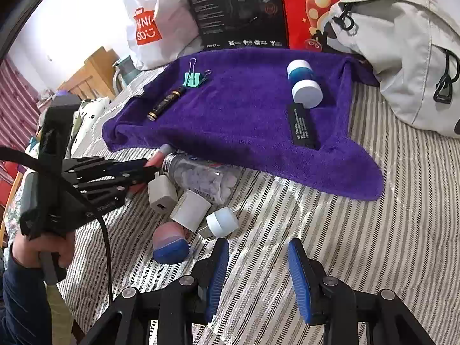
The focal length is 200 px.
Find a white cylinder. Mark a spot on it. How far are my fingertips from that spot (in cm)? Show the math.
Where the fingertips would meet: at (260, 247), depth ≈ 12.9 cm
White cylinder: at (191, 214), depth ≈ 16.5 cm
Ahead = object depth - fingertip depth = 16.5 - 12.9 = 3.6 cm
Right of the fingertips ≈ -6.1 cm
Down from the fingertips ≈ -1.8 cm
Straight-line distance = √(ahead² + right² + down²) = √(3.6² + (-6.1)² + (-1.8)²) = 7.3 cm
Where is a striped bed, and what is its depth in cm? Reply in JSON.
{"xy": [398, 248], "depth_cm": 14.1}
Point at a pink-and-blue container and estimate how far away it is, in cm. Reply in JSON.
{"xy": [169, 243], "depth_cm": 15.9}
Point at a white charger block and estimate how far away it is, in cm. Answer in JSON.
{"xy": [161, 193], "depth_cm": 17.7}
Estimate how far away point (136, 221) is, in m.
0.198
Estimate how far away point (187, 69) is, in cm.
31.4
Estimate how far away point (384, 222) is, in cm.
15.4
